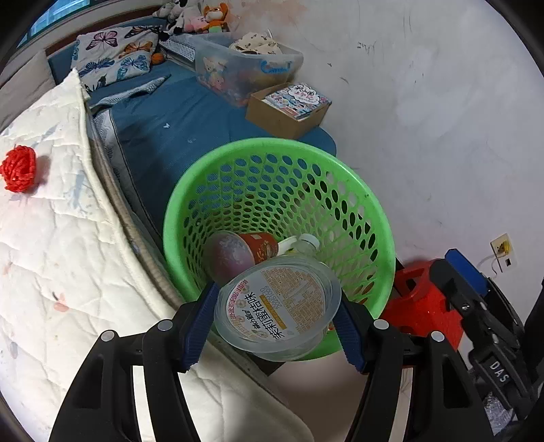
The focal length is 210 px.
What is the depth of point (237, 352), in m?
0.143
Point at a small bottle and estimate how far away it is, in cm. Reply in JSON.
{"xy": [306, 244], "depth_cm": 35.6}
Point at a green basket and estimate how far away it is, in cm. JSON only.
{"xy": [282, 187], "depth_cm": 34.1}
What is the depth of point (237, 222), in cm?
39.0
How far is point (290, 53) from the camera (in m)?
0.620
